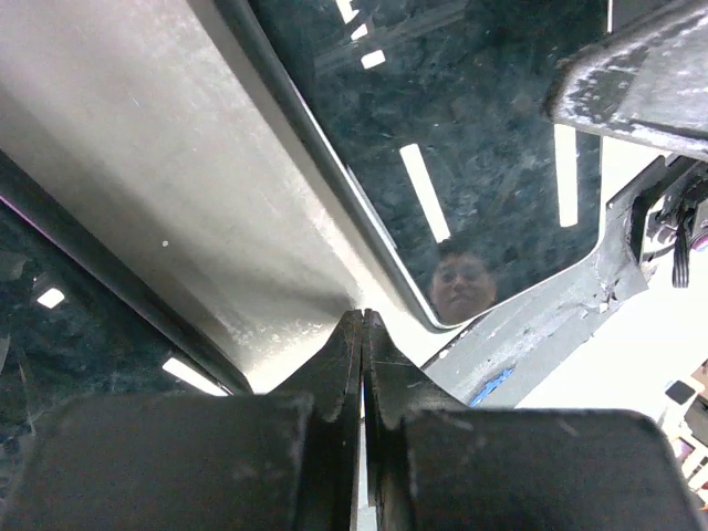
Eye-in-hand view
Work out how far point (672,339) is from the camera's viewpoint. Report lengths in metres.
0.447
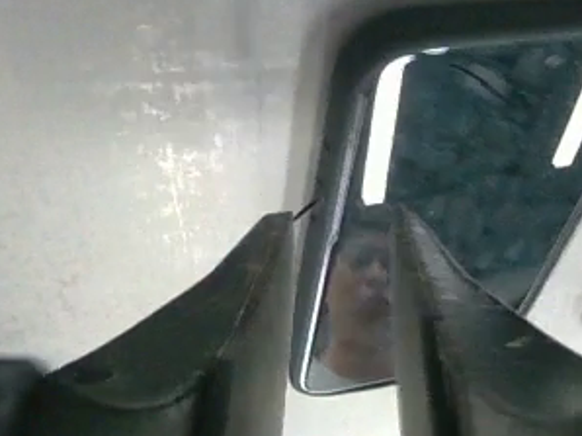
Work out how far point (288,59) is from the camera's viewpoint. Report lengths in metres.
0.151
